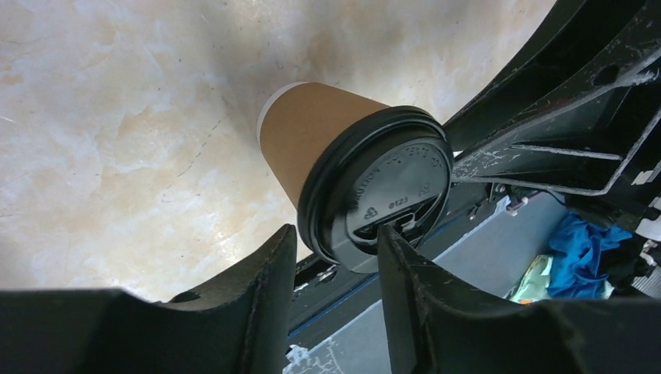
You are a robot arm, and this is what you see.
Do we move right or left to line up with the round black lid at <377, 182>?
right

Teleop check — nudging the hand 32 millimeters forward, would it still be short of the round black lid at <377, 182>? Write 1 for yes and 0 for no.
0

